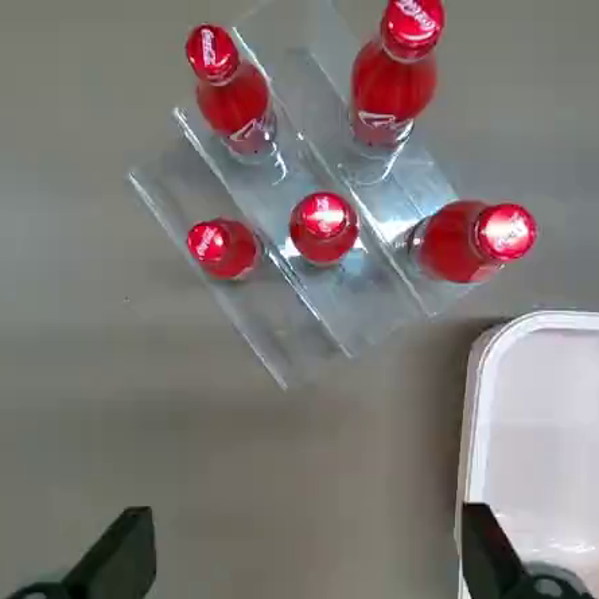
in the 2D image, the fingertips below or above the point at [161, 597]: above
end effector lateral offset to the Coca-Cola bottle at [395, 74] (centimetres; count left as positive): -4
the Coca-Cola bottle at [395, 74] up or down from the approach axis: up
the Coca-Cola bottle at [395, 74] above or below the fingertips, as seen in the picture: above
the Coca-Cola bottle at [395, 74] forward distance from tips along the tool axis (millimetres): 147
